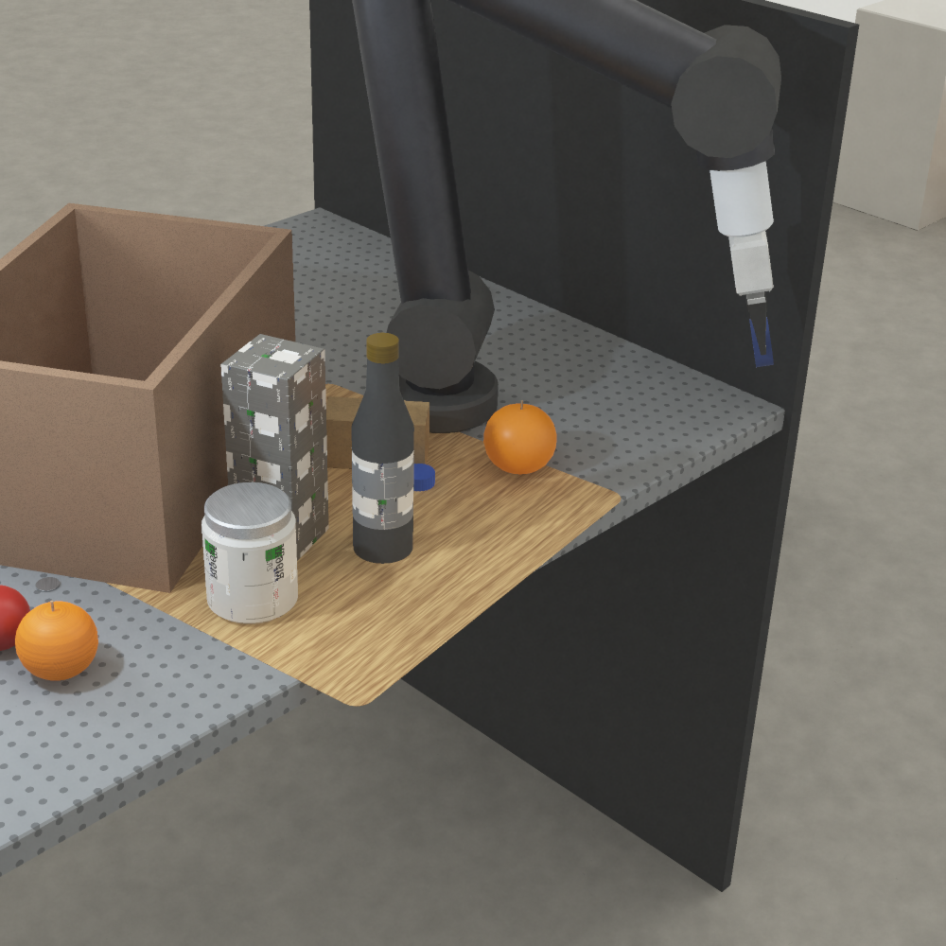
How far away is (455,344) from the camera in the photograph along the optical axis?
1.778 meters

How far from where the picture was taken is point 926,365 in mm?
3718

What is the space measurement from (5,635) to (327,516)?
351 mm

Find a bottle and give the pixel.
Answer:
(382, 460)

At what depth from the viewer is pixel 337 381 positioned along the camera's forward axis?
1.931m

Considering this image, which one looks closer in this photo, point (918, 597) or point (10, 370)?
point (10, 370)

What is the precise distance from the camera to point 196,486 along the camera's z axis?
1583 mm

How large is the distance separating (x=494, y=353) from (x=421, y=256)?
281 mm

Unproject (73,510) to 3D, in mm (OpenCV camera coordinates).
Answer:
(-376, 35, 1532)

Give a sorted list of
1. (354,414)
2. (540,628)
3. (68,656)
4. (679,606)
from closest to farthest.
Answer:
(68,656) → (354,414) → (679,606) → (540,628)

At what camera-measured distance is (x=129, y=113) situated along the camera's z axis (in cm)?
504.8

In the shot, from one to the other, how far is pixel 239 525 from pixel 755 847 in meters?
1.215

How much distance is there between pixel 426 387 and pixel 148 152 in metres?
3.189

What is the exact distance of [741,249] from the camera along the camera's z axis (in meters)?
1.668

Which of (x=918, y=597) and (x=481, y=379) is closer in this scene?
(x=481, y=379)

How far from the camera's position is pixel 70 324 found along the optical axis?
71.81 inches

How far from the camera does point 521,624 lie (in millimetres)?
2407

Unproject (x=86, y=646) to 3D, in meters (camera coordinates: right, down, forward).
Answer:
(-0.336, 0.151, 1.416)

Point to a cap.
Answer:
(423, 477)
